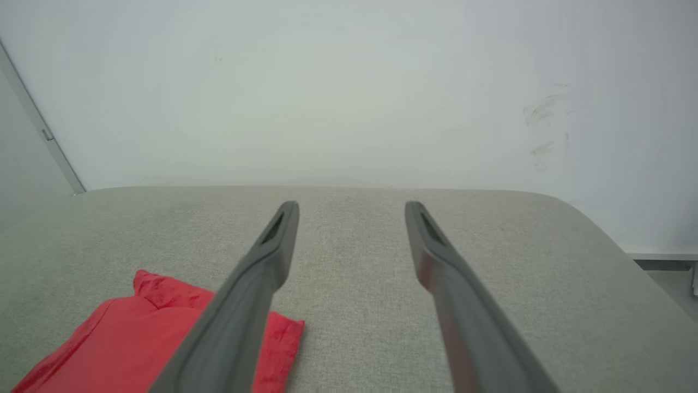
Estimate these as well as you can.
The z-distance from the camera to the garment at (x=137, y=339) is 0.239 m.
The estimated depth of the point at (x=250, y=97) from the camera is 0.664 m.
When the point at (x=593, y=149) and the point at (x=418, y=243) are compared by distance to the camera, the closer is the point at (x=418, y=243).
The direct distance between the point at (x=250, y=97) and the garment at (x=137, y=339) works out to 0.567 m.
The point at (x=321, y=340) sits 0.252 m from the camera.
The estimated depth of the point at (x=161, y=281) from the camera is 0.290 m.
